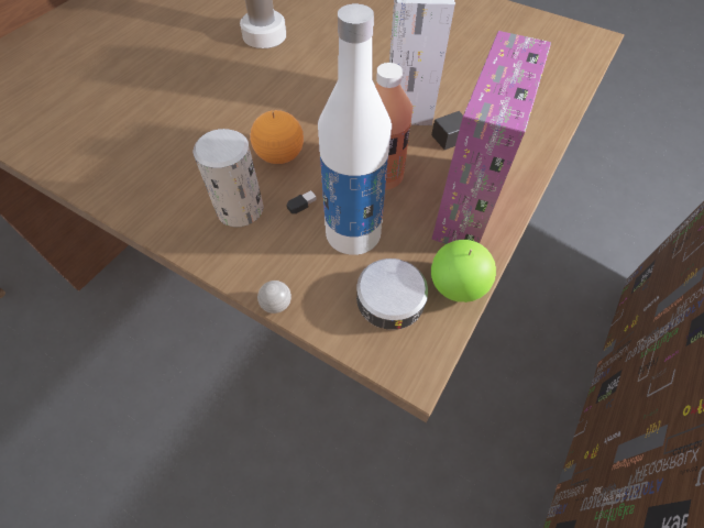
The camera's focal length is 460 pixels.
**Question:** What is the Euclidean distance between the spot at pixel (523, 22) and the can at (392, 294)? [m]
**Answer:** 0.706 m.

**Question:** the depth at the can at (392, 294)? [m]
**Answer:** 0.540 m.

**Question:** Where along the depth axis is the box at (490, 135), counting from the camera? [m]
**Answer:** 0.458 m.

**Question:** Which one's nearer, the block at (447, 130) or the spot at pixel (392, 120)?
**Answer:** The spot at pixel (392, 120).

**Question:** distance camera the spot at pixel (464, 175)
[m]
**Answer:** 0.512 m.

